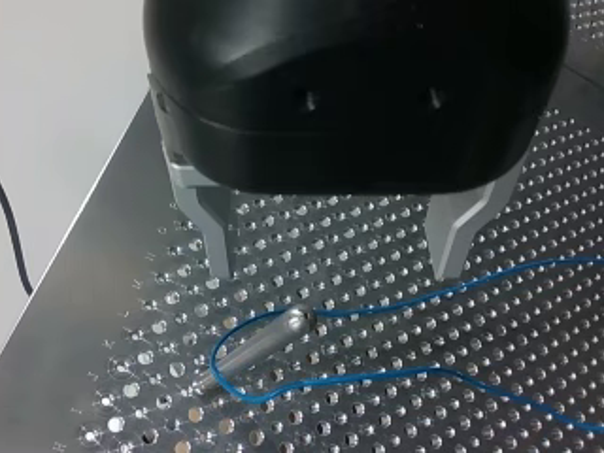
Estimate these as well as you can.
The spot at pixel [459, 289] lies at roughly 44.5 centimetres from the camera.
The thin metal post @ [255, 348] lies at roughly 24.2 centimetres from the camera.
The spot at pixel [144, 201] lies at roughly 37.5 centimetres from the camera.
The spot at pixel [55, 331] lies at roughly 32.4 centimetres from the camera.
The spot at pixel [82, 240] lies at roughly 34.9 centimetres from the camera.
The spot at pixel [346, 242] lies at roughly 42.3 centimetres from the camera.
